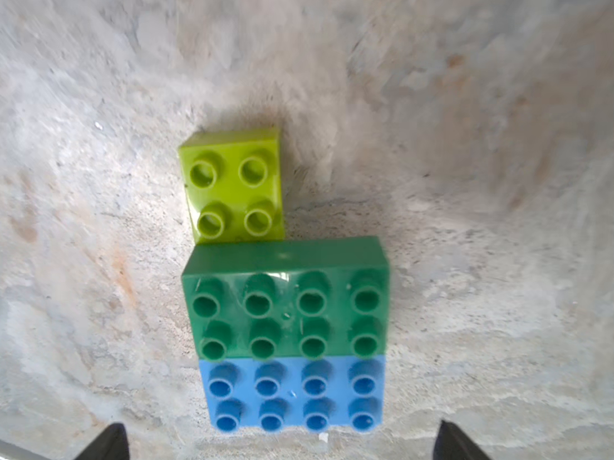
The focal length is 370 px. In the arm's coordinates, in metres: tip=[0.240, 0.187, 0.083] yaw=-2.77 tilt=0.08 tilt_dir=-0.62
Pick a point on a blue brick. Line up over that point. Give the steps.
Blue brick: pixel (283, 392)
Going straight down, the gripper lands at: (283, 347)
Gap right in the picture ≈ 0.001 m
Gap up in the picture ≈ -0.020 m
Picture right, in the arm's axes = (cos(yaw), sin(yaw)) = (cos(-2.77), sin(-2.77)) = (-0.932, -0.363)
Picture up, in the arm's axes = (-sin(yaw), cos(yaw)) = (0.363, -0.932)
Move = gap right × picture right + gap up × picture up = 0.001 × (-0.932, -0.363) + (-0.020) × (0.363, -0.932) = (-0.008, 0.018) m
New position = tip + move = (0.240, 0.187) + (-0.008, 0.018) = (0.232, 0.205) m
Length of the move = √((-0.008)² + 0.018²) = 0.01970 m
Lined up before moving (within 0.02 m)? 0.01970 < 0.02, so yes
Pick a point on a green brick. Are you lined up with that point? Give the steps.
Green brick: pixel (275, 297)
Going straight down, the gripper lands at: (283, 347)
Gap right in the picture ≈ -0.002 m
Gap up in the picture ≈ 0.019 m
Picture right, in the arm's axes = (cos(yaw), sin(yaw)) = (cos(-2.77), sin(-2.77)) = (-0.932, -0.363)
Picture up, in the arm's axes = (-sin(yaw), cos(yaw)) = (0.363, -0.932)
Move = gap right × picture right + gap up × picture up = -0.002 × (-0.932, -0.363) + 0.019 × (0.363, -0.932) = (0.009, -0.017) m
New position = tip + move = (0.240, 0.187) + (0.009, -0.017) = (0.249, 0.170) m
Length of the move = √(0.009² + (-0.017)²) = 0.019 m
Lined up (within 0.02 m)? 0.019 < 0.02, so yes
